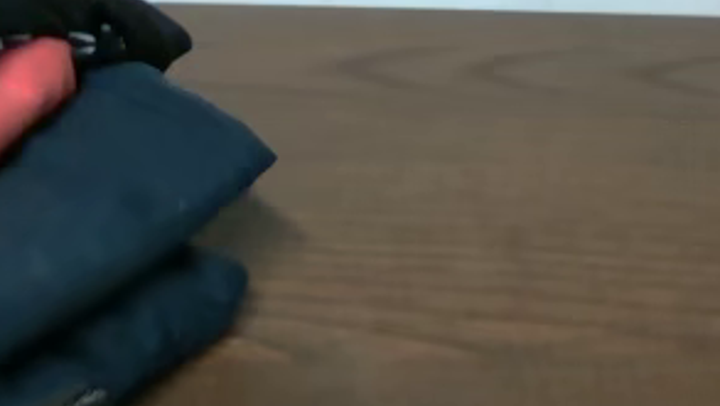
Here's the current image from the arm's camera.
I'd like to know which is nearer the camera: pixel (x=455, y=72) or pixel (x=219, y=225). Reply in plain English.
Pixel (x=219, y=225) is the nearer one.
Which is further off, pixel (x=60, y=242) or pixel (x=251, y=318)? Reply in plain English.
Pixel (x=251, y=318), it's more distant.
Is pixel (x=33, y=143) nearer than 200 mm to the camera or not?
nope
What's the depth to pixel (x=369, y=279)? [millimeters] A rough figure will do. Reply in plain English.
It's about 363 mm away.
Range to pixel (x=581, y=262)? [millimeters] A rough figure will do. Reply in plain English.
Somewhere near 365 mm.
what's the real distance pixel (x=251, y=318) to pixel (x=455, y=72)
[millimeters] A rough figure will do. Reply in plain English.
roughly 240 mm
